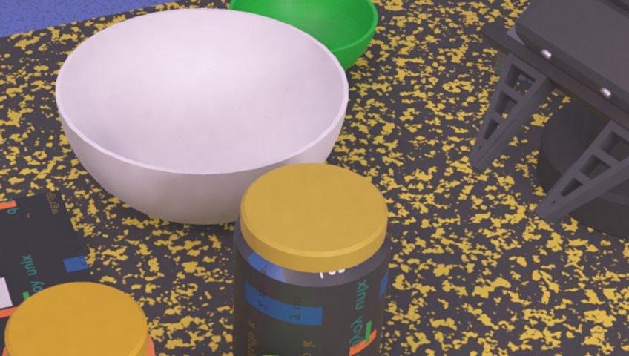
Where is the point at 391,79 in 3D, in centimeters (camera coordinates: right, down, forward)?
(6.0, -7.7, 107.8)

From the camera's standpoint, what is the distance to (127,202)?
0.891m

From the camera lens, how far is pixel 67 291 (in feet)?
2.307

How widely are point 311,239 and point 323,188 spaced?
0.145ft

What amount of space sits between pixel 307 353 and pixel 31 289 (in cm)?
18.4

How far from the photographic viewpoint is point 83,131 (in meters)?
0.941

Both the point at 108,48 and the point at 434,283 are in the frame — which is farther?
the point at 108,48

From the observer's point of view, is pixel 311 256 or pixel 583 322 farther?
pixel 583 322

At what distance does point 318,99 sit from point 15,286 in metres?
0.254

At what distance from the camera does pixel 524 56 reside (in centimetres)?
59.0

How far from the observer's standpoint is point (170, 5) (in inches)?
45.26

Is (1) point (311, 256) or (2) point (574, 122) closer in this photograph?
(1) point (311, 256)

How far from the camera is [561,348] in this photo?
0.854m

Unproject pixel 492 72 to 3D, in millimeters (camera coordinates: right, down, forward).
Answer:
(141, -83, 1093)

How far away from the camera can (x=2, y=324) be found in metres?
0.818

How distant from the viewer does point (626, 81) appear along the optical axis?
53.8 centimetres

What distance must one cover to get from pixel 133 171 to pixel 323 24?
0.309 meters

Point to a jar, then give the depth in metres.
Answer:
(310, 264), 0.738 metres
